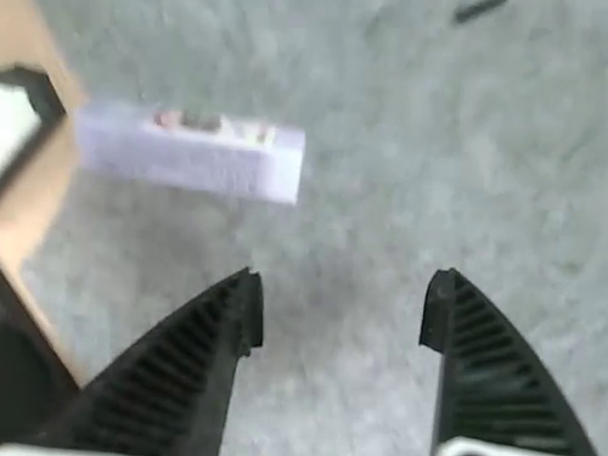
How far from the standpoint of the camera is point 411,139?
0.148m

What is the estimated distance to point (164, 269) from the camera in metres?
0.178

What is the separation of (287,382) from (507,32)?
0.452 ft

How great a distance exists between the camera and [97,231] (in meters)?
0.171

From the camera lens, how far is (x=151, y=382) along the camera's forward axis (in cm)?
9.6

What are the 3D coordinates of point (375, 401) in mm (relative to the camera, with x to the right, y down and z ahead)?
(27, 65, 208)

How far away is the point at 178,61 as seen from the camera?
0.459 feet

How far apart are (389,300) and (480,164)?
54 mm

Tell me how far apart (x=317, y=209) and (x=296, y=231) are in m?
0.010

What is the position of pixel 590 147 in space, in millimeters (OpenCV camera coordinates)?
(76, -21, 147)

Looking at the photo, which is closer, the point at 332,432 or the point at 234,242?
the point at 234,242

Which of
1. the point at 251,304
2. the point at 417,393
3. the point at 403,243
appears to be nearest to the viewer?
the point at 251,304

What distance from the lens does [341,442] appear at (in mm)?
222

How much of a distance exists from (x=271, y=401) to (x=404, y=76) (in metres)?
0.132

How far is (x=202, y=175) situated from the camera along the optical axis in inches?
6.23

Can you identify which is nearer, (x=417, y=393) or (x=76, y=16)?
(x=76, y=16)

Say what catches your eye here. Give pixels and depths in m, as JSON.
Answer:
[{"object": "lavender block", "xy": [191, 150], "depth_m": 0.154}]

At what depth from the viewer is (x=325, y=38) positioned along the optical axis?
5.29 inches
